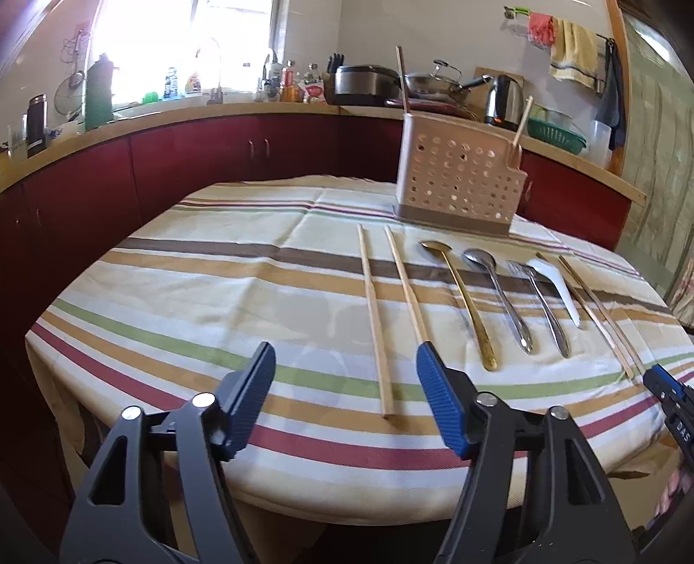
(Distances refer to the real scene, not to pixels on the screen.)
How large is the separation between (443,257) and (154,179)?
70.7 centimetres

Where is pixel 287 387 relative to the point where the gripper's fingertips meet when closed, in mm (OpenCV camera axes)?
(-33, 26, 9)

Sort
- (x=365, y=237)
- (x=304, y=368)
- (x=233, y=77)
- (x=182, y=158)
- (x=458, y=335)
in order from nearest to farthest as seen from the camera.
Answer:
(x=304, y=368) < (x=458, y=335) < (x=365, y=237) < (x=182, y=158) < (x=233, y=77)

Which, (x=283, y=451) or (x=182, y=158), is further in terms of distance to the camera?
(x=182, y=158)

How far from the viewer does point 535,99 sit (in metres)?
0.799

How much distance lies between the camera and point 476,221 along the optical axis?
34.2 cm

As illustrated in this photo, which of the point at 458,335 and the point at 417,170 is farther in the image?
the point at 417,170

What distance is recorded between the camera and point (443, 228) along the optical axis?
34.9 centimetres

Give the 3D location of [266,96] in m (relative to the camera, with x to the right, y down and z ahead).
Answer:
(-0.410, -0.933, 1.086)

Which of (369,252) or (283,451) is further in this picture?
(369,252)

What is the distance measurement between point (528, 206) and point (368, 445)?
815 mm

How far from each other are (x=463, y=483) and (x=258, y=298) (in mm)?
186

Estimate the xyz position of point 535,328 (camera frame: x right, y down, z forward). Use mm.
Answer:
(166, 43, 190)

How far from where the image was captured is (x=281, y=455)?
0.347 ft

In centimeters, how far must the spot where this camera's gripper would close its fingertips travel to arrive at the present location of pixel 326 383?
3.0

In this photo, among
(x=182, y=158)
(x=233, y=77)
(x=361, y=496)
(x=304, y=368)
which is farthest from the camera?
(x=233, y=77)

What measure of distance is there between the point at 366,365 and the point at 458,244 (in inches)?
8.69

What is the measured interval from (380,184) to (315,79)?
39.04 inches

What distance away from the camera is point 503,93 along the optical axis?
0.628 meters

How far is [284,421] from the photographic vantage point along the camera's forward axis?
0.122m

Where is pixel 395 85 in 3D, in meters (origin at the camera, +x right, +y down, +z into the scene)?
(0.223, -0.895, 0.976)

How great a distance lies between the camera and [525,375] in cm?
15.1

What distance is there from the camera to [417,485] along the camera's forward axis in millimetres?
95

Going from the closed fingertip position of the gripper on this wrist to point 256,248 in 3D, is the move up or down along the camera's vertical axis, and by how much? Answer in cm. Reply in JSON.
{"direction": "up", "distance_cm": 6.7}

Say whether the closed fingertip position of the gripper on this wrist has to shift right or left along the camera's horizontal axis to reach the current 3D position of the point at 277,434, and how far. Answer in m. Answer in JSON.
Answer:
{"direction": "left", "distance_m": 0.035}

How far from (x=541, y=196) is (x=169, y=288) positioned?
2.873ft

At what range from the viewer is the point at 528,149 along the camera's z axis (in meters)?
0.561
